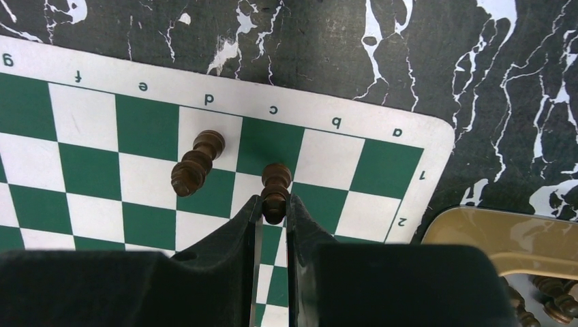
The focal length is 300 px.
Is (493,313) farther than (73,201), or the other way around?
(73,201)

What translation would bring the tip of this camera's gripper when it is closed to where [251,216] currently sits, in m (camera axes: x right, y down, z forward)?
(-0.006, 0.001, -0.040)

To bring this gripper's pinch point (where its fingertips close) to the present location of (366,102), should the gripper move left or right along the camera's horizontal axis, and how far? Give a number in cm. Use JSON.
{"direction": "right", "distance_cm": 5.2}

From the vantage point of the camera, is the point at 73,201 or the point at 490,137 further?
the point at 73,201

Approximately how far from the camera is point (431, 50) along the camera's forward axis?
0.157 metres

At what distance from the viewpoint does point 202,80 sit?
0.164 meters

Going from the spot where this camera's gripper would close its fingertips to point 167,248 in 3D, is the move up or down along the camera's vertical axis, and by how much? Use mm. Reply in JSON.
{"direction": "down", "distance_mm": 43}

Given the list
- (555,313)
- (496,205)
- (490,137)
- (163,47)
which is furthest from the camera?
(555,313)

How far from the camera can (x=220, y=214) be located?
0.203 meters

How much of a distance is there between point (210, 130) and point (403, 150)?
4.64 inches

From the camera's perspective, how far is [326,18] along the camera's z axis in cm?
15.1

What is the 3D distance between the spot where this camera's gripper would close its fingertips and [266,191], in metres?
0.007

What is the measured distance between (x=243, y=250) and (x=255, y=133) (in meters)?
0.105

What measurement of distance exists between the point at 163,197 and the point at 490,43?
21.4cm

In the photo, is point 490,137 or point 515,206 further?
point 515,206

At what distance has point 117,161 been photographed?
0.186 metres

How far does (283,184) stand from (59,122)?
140 mm

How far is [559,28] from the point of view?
15.2 cm

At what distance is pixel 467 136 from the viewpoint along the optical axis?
0.178 meters

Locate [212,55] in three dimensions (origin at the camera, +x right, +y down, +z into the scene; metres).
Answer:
(-0.042, -0.060, 0.159)

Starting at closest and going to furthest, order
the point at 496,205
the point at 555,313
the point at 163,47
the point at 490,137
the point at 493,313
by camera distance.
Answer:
1. the point at 493,313
2. the point at 163,47
3. the point at 490,137
4. the point at 496,205
5. the point at 555,313

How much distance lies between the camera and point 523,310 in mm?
216

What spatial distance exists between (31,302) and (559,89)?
0.232 meters

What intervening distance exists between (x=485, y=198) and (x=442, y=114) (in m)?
0.071

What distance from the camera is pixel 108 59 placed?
0.523ft

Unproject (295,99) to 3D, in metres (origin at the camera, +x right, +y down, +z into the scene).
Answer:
(0.003, -0.038, 0.168)

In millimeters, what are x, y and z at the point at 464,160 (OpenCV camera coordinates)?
(110, -4, 185)
